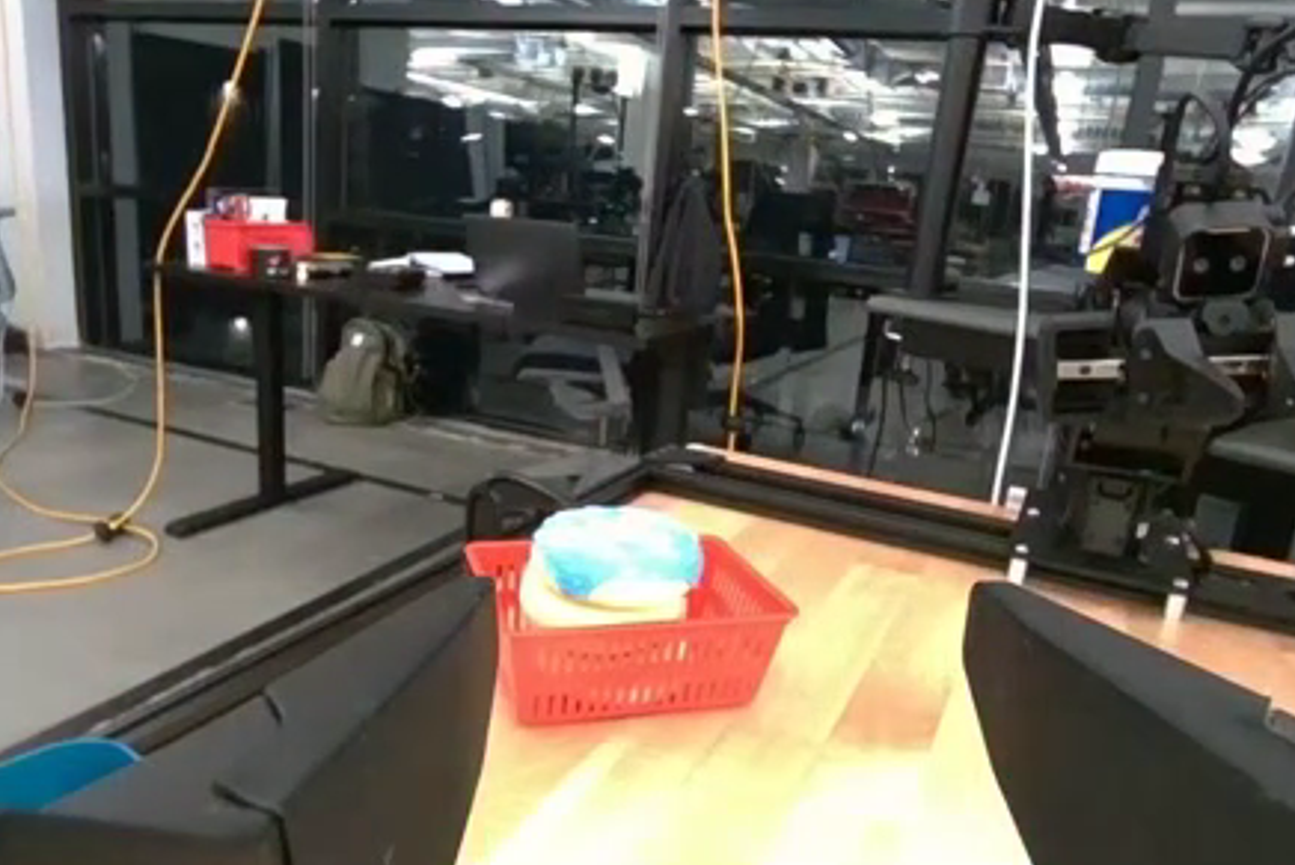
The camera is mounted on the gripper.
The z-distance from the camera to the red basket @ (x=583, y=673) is 46 cm.
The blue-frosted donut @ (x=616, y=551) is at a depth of 46 cm.
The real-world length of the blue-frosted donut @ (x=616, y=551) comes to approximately 8 cm.
